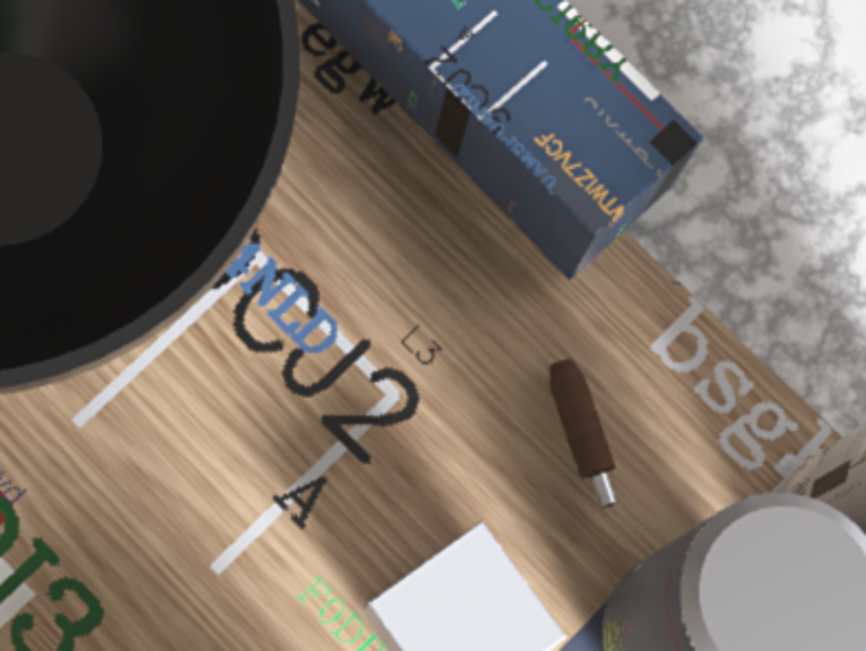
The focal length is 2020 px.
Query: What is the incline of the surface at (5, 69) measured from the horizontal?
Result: 0 degrees
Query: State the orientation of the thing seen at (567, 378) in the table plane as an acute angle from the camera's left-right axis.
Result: 73 degrees
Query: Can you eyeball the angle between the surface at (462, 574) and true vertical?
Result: 90 degrees
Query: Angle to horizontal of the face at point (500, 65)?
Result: 0 degrees
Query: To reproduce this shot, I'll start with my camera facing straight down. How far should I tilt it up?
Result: 14 degrees
